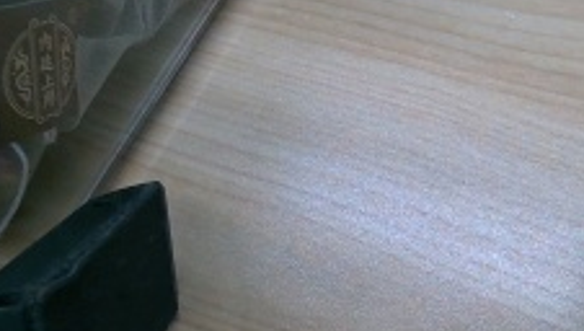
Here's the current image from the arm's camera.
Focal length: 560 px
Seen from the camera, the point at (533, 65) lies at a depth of 11.6 cm.
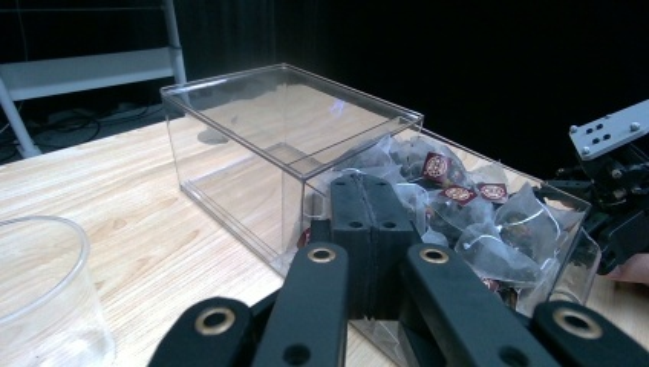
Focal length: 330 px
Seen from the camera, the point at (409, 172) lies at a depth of 27.2 cm.
